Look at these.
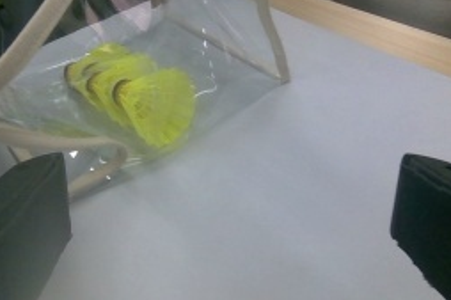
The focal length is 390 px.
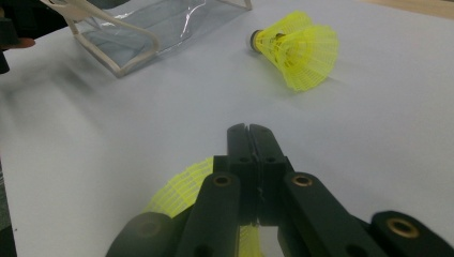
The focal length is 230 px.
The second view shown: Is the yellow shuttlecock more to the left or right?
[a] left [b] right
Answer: b
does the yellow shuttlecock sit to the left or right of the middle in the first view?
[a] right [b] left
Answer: b
